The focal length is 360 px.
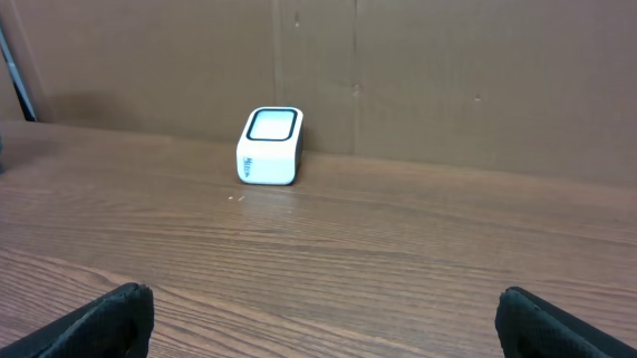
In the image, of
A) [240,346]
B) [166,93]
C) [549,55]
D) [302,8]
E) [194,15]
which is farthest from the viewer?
[166,93]

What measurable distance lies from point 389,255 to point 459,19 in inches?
13.97

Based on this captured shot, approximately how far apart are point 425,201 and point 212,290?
0.988ft

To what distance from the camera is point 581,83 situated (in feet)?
1.617

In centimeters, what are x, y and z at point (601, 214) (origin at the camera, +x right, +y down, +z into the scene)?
(37.2, 4.7, 46.3)

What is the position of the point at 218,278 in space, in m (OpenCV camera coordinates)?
(-0.103, 0.102, 0.376)

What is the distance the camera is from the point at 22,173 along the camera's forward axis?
0.618 meters

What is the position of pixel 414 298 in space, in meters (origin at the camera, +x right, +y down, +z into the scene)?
(0.091, 0.113, 0.343)

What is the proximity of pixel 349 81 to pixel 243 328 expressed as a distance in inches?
16.70

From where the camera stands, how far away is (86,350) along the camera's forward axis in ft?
0.236

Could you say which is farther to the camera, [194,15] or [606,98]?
[194,15]

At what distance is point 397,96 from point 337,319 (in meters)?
0.387

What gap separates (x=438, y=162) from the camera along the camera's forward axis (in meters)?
0.611

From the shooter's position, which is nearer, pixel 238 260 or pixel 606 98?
pixel 238 260

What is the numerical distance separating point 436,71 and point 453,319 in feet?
1.233

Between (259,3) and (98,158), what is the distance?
1.322 feet

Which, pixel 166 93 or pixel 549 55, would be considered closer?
pixel 549 55

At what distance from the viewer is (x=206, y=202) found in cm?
51.6

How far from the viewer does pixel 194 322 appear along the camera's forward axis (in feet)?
1.065

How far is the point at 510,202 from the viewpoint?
49.4 cm

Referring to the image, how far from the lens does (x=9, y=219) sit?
0.487 meters

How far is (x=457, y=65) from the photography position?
1.757 feet

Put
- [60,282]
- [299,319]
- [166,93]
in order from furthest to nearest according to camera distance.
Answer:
[166,93], [60,282], [299,319]
